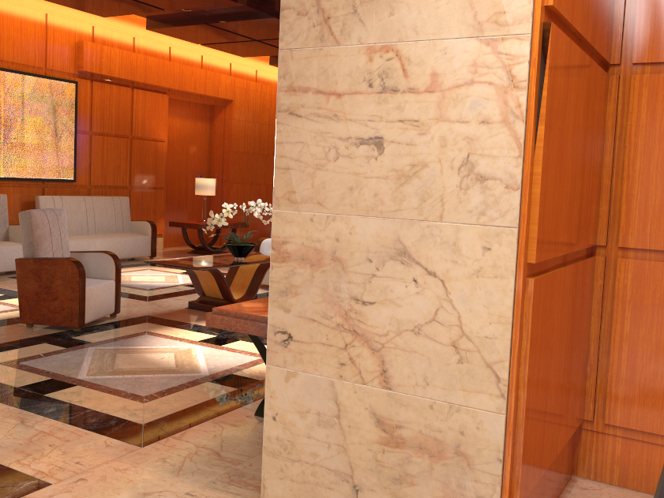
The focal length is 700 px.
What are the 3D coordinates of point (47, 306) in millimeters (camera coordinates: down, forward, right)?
(465, 5697, -2297)

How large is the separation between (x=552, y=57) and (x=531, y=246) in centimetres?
60

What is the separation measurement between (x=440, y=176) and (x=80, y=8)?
7.60 metres

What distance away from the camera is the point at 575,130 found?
8.38 ft

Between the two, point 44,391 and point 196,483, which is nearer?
point 196,483

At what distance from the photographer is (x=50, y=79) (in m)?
9.69

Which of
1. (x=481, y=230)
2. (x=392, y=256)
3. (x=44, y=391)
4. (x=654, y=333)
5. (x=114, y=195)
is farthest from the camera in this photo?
(x=114, y=195)

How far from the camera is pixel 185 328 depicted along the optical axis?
6029mm

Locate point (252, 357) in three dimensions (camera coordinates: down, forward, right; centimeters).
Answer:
(80, 516, -58)

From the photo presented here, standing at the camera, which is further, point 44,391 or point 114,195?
point 114,195

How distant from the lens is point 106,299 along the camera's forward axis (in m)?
6.08

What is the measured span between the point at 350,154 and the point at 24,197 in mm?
8310

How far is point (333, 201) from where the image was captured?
2.51 meters

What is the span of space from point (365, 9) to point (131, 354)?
3.50m

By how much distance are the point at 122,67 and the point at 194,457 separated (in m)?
8.62

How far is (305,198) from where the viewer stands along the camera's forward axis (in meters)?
2.57

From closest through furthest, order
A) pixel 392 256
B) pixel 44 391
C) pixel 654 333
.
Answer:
pixel 392 256 → pixel 654 333 → pixel 44 391

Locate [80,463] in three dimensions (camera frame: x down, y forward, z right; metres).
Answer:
(0.96, 3.18, -1.13)

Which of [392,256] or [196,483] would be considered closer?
[392,256]

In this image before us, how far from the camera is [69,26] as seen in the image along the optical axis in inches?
391

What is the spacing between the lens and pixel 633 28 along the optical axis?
3.01 metres

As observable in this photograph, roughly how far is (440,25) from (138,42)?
9768 mm

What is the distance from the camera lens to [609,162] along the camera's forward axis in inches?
121
